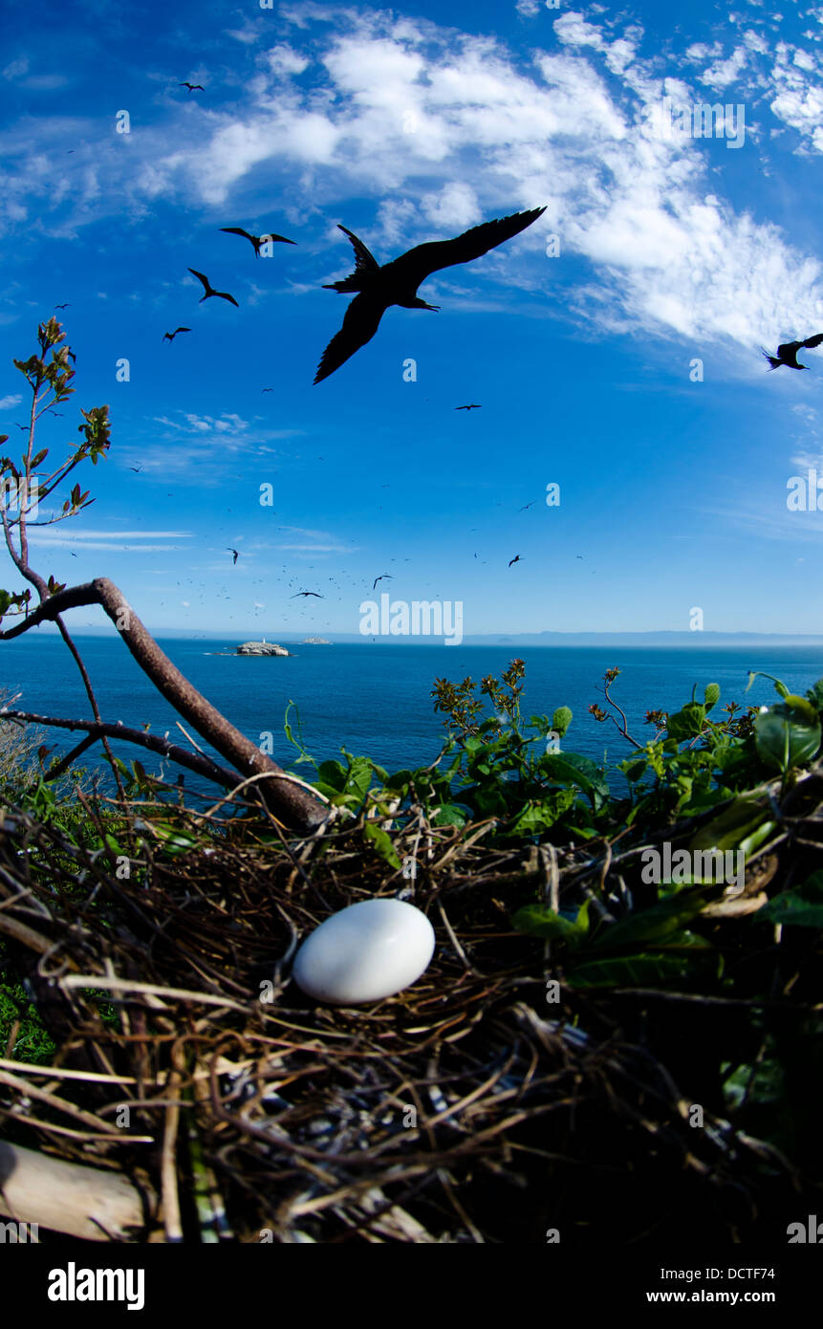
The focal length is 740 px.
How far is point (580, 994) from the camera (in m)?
0.288
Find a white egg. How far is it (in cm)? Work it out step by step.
Position in the image: (364, 953)
Edges: (295, 980), (431, 926)
Size in pixels = sqrt((431 - 295)**2 + (980 - 926)**2) = 146 px
Physical size ~ 6.5 cm
Depth = focal length * physical size / size in pixels = 740 * 6.5 / 146 = 32.9 cm
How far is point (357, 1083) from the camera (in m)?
0.286
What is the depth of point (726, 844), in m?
0.306
